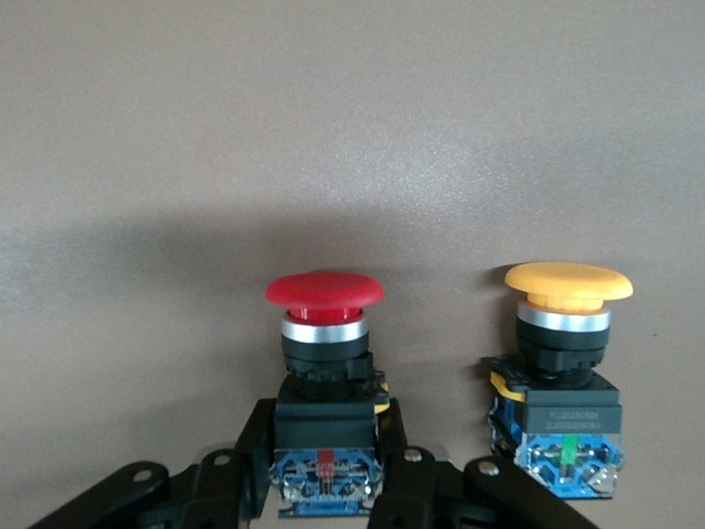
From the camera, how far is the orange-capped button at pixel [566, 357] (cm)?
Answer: Roughly 13.7 cm.
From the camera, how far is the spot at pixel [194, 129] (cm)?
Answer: Roughly 15.2 cm.
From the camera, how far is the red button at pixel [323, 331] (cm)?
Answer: Roughly 13.1 cm.
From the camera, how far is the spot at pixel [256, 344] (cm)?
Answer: Roughly 16.1 cm.
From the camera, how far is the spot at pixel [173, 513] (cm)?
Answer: Roughly 10.3 cm.
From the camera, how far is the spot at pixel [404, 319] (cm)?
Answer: Roughly 16.3 cm.
